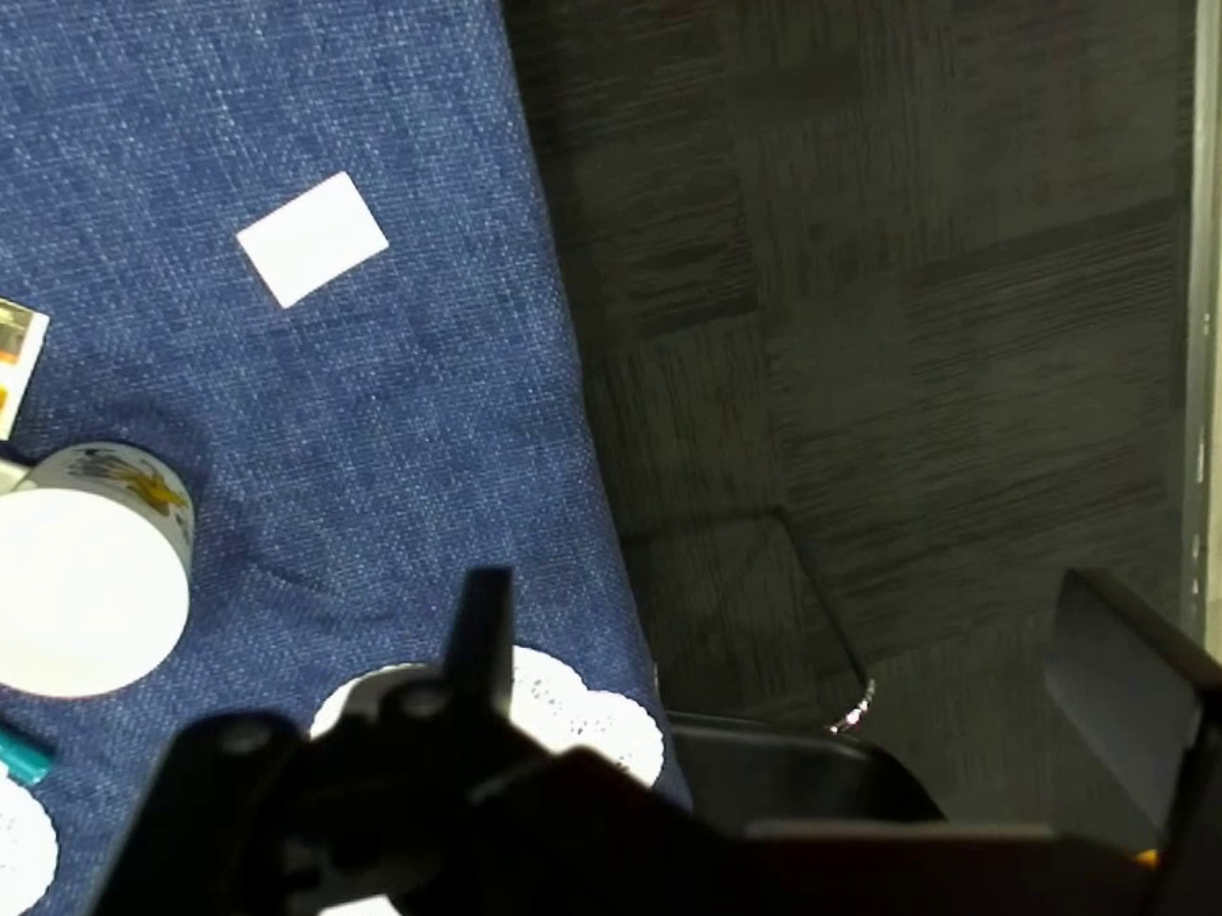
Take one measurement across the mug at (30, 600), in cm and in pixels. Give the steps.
Actual span ≈ 9.7 cm
Endpoints: (29, 691), (33, 467)
Span in pixels = √((33 - 29)² + (691 - 467)²) = 224 px
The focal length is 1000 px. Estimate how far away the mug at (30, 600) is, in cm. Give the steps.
Depth = focal length · actual span / span in pixels = 1000 · 9.7 / 224 = 43.3 cm
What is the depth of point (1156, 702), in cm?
13.0
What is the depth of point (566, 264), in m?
1.28
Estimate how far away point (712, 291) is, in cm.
133.6
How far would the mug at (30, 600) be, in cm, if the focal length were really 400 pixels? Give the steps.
Depth = focal length · actual span / span in pixels = 400 · 9.7 / 224 = 17.3 cm
